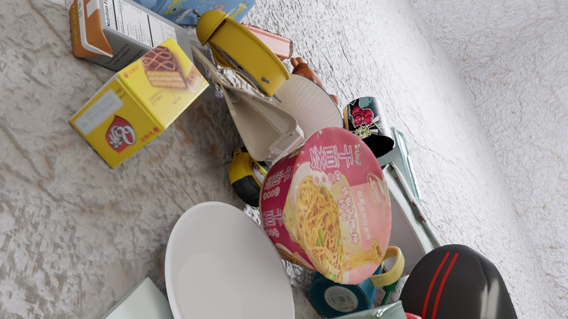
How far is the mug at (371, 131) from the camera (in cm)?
91.9
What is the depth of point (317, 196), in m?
0.497
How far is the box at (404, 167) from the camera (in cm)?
94.2
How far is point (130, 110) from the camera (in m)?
0.402
